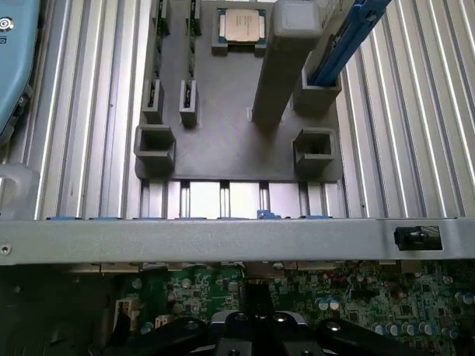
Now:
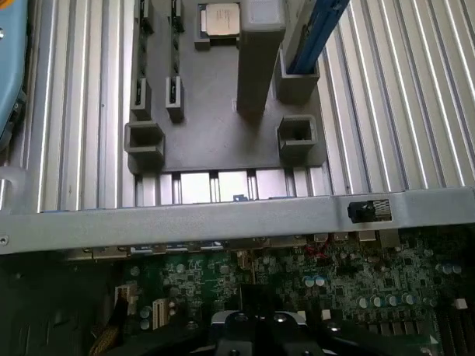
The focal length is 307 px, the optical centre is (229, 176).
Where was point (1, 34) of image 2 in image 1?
[11, 25]
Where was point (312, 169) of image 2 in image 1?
[327, 185]
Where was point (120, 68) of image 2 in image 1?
[132, 68]
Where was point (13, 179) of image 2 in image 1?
[17, 179]
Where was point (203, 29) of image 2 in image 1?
[221, 34]
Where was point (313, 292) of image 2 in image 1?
[326, 316]
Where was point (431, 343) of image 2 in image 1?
out of view
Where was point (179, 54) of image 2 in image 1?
[194, 58]
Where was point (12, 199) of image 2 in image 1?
[14, 201]
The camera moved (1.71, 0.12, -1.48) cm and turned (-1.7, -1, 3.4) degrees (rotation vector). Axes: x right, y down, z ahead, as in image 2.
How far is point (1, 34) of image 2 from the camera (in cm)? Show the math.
In image 1: (11, 25)
Lens distortion: small
Without the rotation = (11, 25) rotated by (1.7, 1, -3.4) degrees = (7, 29)
Parallax in x = 7 − 1 = 6 px, too small to triangulate
Depth by eye ≈ 32.0 cm
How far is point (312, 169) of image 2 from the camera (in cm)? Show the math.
In image 1: (327, 185)
Lens distortion: small
Without the rotation = (327, 185) rotated by (1.7, 1, -3.4) degrees = (333, 170)
Parallax in x = 333 − 312 = 21 px
Pixels from centre = 333 − 229 = 104 px
Depth = (focal length × move right − pixels from centre × move ahead) ÷ parallax = (307 × 1.71 − 104 × (-1.48)) ÷ 21 = (524.97 − (-153.92)) ÷ 21 = 678.89 ÷ 21 = 32.3 cm
